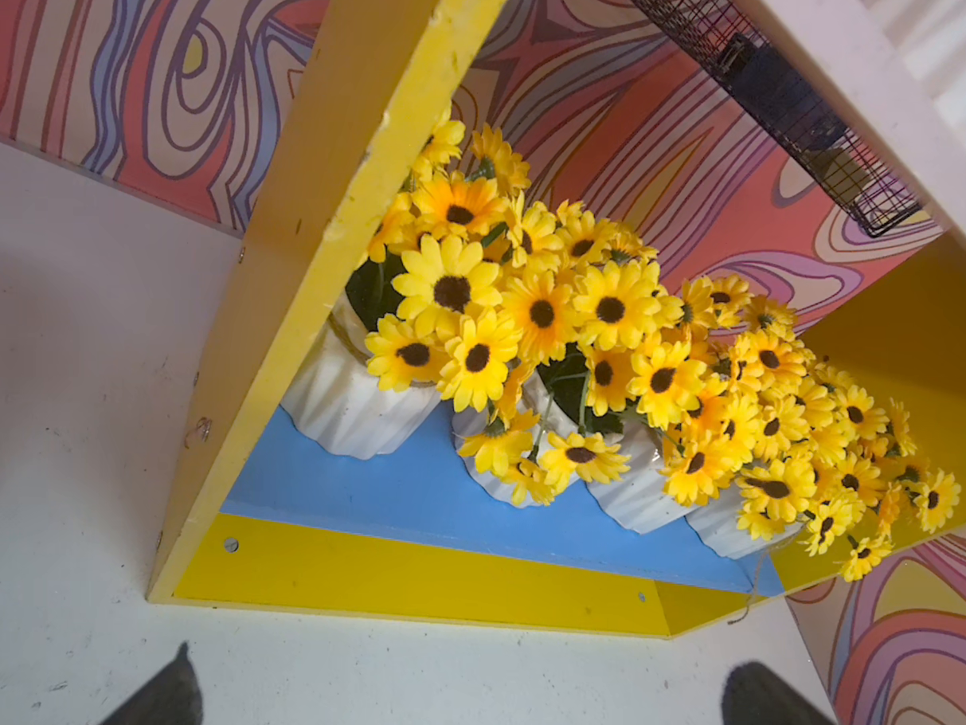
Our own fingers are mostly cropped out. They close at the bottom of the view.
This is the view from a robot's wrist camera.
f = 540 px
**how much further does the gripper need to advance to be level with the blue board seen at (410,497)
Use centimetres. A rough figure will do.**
19 centimetres

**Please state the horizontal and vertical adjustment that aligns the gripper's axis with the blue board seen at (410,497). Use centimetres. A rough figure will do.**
3 centimetres left; 11 centimetres down

